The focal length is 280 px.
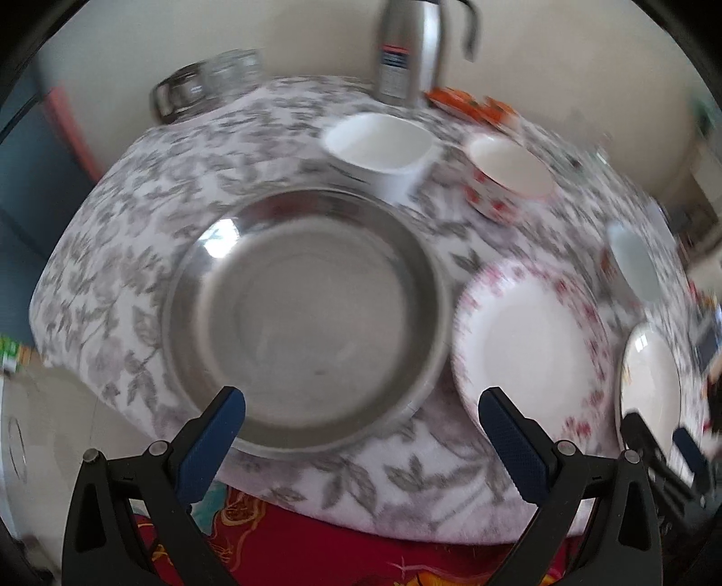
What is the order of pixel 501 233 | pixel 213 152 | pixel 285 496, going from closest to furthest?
pixel 285 496, pixel 501 233, pixel 213 152

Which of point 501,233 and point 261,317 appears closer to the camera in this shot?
point 261,317

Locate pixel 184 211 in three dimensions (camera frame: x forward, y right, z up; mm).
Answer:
(290, -227, 128)

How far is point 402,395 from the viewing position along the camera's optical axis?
185mm

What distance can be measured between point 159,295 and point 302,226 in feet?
0.575

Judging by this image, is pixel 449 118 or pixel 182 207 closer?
pixel 182 207

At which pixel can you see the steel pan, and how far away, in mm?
(302, 324), 226 mm

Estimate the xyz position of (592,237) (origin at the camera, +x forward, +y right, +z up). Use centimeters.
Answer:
(25.7, 30.2, 9.5)

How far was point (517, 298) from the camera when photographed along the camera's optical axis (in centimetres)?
22.4

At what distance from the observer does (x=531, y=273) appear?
0.222 meters

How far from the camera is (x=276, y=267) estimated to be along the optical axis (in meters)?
0.249

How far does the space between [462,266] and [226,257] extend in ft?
0.746

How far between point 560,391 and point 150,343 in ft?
1.286

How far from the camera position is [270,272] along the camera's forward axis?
9.73 inches

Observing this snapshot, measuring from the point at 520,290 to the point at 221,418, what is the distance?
0.817ft

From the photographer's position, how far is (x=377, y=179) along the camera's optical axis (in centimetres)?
22.4

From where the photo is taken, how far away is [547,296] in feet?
0.728

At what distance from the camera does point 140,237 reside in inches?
11.00
